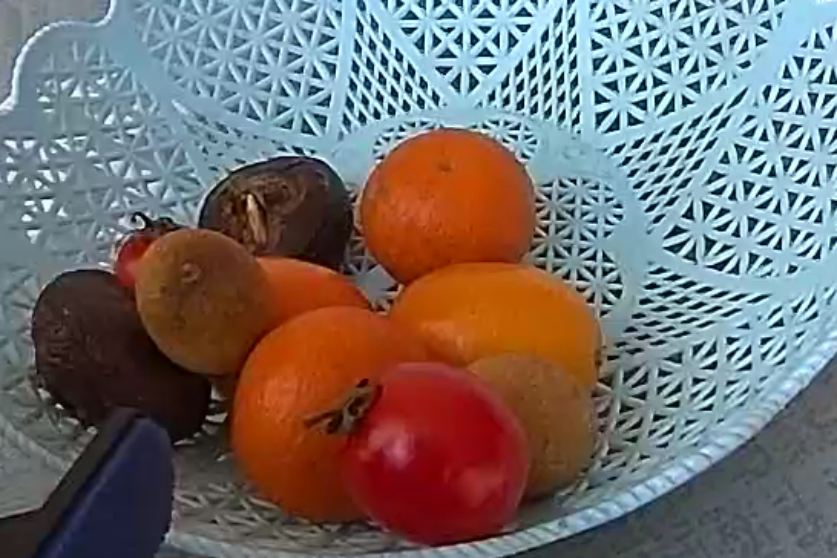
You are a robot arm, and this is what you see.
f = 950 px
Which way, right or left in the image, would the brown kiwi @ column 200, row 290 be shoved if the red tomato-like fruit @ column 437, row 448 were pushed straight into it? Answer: left
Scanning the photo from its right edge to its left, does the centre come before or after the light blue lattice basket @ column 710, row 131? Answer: after
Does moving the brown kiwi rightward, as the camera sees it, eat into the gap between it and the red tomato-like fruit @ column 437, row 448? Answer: yes
